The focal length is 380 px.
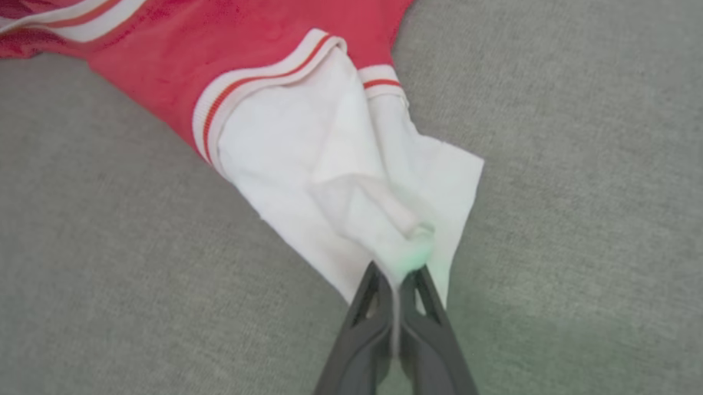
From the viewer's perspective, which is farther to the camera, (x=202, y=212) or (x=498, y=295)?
(x=202, y=212)

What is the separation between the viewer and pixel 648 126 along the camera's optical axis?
170mm

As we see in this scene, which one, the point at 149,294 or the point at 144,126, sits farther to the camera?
the point at 144,126

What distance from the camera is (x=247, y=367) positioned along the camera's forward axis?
0.156m

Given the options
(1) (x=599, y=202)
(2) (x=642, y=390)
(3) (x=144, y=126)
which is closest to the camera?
(2) (x=642, y=390)

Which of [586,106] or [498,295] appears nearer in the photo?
[498,295]

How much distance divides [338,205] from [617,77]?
6.58 inches

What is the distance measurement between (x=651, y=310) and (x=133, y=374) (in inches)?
8.34

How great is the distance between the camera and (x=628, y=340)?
0.139 metres

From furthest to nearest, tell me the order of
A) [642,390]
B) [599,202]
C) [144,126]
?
[144,126]
[599,202]
[642,390]

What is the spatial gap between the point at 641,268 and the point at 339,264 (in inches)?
5.02

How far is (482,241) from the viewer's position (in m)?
0.158

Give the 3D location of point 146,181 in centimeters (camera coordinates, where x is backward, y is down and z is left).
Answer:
(-18.7, -0.7, 9.5)

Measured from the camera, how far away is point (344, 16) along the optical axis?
0.181 meters

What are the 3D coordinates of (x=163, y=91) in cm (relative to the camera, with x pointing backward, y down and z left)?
(-16.4, -4.3, 7.7)

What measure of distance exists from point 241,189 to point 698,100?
220 mm

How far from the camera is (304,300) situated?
6.29 inches

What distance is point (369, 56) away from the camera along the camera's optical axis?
168 millimetres

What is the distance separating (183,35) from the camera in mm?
168

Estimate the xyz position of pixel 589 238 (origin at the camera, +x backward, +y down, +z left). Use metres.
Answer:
(-0.153, 0.017, -0.101)

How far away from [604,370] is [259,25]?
0.195 metres

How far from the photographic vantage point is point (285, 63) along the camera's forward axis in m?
0.147

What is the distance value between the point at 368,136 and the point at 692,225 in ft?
0.484
